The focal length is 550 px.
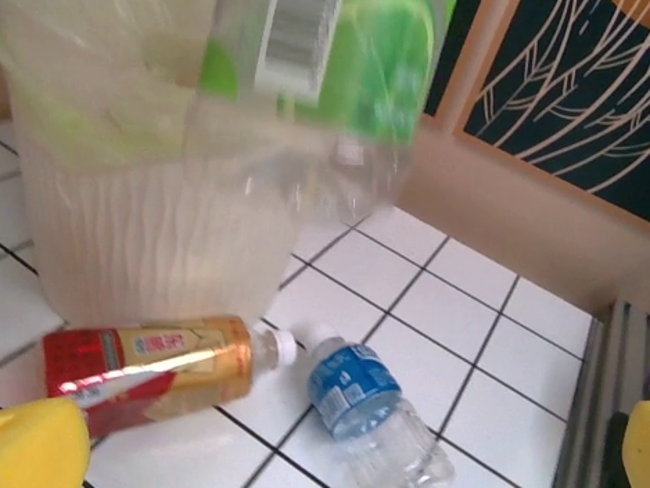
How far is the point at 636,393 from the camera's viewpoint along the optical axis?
0.568 metres

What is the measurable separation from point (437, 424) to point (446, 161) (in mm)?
386

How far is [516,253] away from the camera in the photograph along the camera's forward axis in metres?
0.747

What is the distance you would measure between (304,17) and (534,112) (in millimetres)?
602

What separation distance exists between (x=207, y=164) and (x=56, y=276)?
12.85 inches

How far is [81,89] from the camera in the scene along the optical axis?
290 millimetres

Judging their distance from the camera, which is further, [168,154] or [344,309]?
[344,309]

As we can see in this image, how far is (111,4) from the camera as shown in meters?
0.263

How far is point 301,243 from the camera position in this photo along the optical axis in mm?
622

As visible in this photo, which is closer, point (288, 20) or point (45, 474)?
point (45, 474)

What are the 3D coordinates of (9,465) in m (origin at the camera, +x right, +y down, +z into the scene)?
(-0.043, 0.030, 0.077)

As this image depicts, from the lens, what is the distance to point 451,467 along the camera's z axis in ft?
1.292

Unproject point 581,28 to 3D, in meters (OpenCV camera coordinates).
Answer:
(0.288, -0.242, 0.593)

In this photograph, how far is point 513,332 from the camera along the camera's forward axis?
595 mm

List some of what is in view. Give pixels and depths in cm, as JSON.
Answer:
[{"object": "green-labelled bottle", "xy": [337, 17], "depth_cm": 12.4}]

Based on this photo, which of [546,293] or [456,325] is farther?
[546,293]

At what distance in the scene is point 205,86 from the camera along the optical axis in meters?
0.144

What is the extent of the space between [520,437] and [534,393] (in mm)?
62
